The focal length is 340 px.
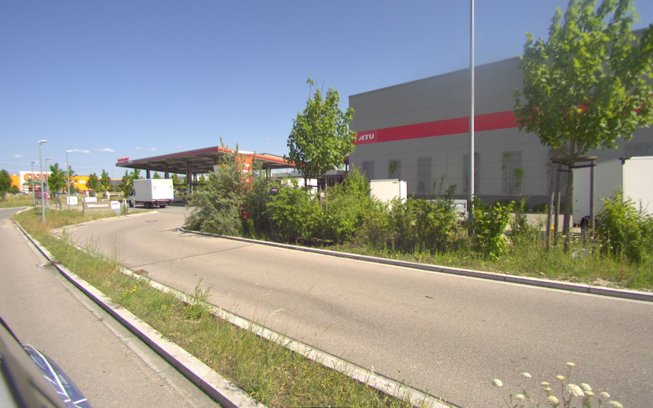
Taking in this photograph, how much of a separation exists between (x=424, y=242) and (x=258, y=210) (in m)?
6.45

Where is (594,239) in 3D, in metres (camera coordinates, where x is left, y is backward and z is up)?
(-5.46, -6.79, -0.71)

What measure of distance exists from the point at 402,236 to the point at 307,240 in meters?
3.01

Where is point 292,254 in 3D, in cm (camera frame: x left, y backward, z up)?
(72, -854, -126)

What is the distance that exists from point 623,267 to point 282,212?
8426 millimetres

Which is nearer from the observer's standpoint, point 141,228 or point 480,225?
point 480,225

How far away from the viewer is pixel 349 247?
929cm

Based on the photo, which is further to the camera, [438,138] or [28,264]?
[438,138]

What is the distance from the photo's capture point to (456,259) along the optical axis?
693cm

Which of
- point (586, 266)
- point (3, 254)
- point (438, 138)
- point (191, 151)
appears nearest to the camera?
point (586, 266)

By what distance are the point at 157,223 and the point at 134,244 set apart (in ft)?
34.6

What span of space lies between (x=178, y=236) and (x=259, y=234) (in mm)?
3540

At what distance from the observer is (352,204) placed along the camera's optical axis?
10.0 metres

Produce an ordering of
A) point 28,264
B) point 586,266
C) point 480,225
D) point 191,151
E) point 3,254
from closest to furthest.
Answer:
1. point 586,266
2. point 480,225
3. point 28,264
4. point 3,254
5. point 191,151

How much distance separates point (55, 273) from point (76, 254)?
1408 mm

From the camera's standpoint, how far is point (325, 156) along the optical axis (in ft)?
38.6

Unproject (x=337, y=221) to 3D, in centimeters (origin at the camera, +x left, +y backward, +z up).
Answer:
(-43, -931, -50)

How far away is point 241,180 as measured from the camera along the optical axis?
1448cm

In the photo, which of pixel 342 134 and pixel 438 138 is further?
pixel 438 138

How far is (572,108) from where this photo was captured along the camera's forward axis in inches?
249

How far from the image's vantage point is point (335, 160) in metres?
11.1

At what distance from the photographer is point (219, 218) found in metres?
12.2

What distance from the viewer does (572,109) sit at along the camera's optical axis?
6.30m
